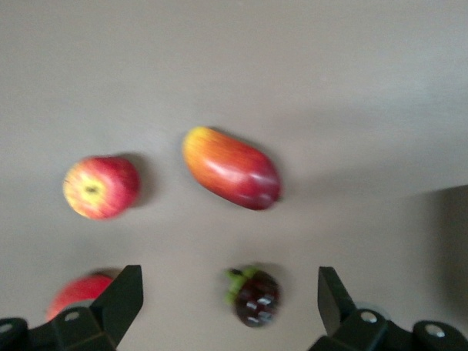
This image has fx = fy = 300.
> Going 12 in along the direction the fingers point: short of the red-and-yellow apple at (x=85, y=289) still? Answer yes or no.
No
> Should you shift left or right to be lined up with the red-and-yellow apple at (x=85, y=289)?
Left, judging by the image.
